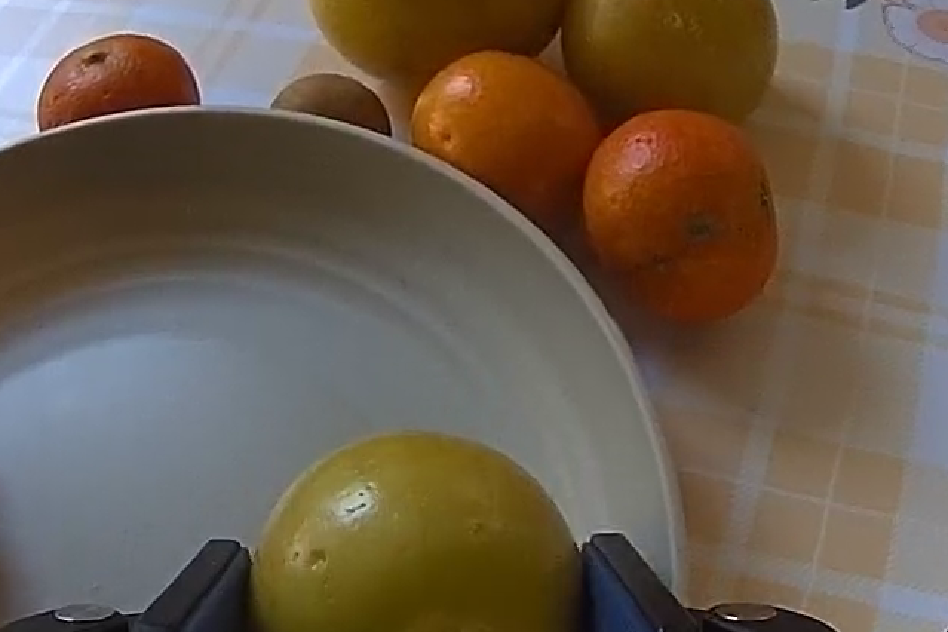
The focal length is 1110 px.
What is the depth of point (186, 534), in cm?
19.5
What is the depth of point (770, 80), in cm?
22.2
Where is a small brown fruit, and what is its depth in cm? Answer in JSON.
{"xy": [331, 106], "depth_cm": 23.1}
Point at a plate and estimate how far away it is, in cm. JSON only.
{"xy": [202, 291], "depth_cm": 22.4}
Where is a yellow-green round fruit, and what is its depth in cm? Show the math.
Location: (410, 573)
Edges: (251, 596), (579, 596)
Apparent size = 579 − 251 = 328 px
Real size ≈ 3.9 cm
Depth = focal length × real size ÷ apparent size = 1110 × 3.9 ÷ 328 = 13.2 cm
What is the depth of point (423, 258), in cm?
20.9
